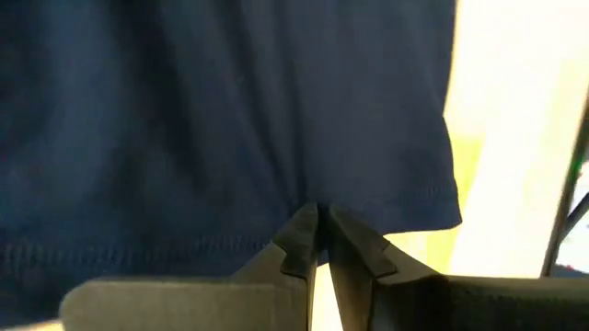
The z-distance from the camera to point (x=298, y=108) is 10.4 cm.
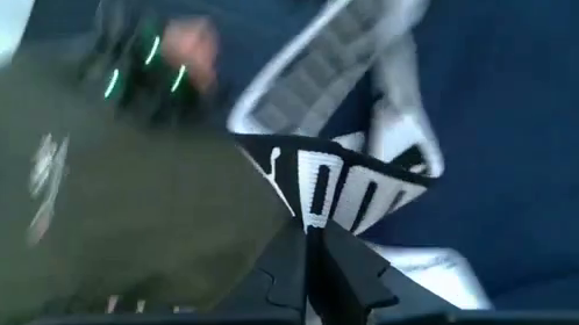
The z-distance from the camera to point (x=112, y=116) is 60.4 cm.
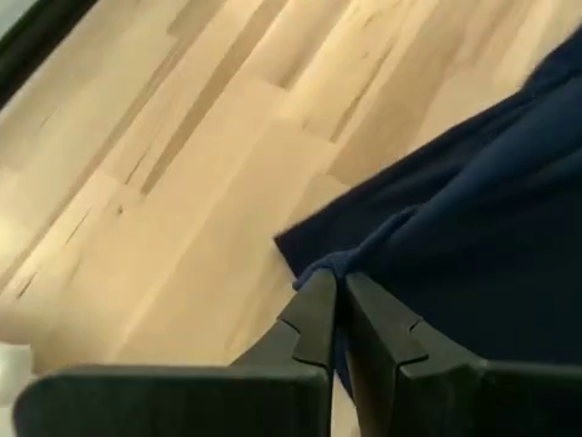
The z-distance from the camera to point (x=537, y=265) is 20.9 cm.
